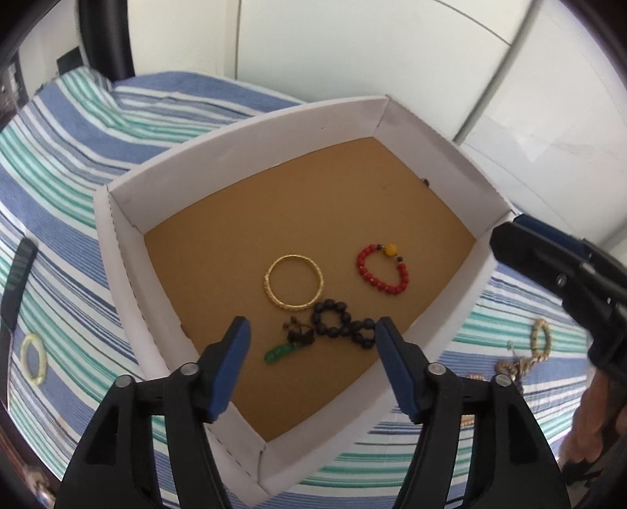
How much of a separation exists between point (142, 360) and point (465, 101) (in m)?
0.61

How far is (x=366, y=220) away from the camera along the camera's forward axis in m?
0.33

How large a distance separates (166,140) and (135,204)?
21.8cm

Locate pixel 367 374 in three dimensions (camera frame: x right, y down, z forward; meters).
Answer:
(0.058, 0.120, 0.229)

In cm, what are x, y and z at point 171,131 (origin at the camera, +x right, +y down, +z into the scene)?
(-27.0, -24.6, 36.0)

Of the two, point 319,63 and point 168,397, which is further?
point 319,63

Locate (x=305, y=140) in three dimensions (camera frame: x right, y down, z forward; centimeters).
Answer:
(-1.0, -18.5, 34.3)

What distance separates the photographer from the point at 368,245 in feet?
1.03

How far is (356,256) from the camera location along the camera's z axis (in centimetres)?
30.3

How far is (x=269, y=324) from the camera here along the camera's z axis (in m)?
0.25

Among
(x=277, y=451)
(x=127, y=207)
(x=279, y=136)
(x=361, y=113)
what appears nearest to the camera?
(x=277, y=451)

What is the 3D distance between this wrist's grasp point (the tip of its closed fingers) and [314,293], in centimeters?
14.1

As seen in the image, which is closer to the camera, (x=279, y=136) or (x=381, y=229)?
(x=279, y=136)

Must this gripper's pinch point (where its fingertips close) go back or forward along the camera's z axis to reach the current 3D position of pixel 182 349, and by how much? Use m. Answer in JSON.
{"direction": "forward", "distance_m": 0.054}

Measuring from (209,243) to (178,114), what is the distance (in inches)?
12.70

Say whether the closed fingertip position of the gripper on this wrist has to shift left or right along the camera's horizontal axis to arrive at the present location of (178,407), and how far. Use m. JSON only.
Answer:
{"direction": "left", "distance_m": 0.040}

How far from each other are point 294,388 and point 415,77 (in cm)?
53.9

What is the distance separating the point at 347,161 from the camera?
38.5 cm

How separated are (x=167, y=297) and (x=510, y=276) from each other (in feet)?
1.84

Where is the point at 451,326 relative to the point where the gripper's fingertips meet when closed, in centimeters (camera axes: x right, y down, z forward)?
(12.1, 2.3, 4.8)

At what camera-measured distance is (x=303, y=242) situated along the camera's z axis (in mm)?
299

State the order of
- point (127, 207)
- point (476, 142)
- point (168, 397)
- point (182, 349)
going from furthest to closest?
point (476, 142)
point (127, 207)
point (182, 349)
point (168, 397)

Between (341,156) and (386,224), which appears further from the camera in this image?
(341,156)

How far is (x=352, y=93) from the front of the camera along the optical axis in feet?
1.33

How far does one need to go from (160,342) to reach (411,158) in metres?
0.46

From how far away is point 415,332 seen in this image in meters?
0.23

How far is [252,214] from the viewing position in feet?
1.00
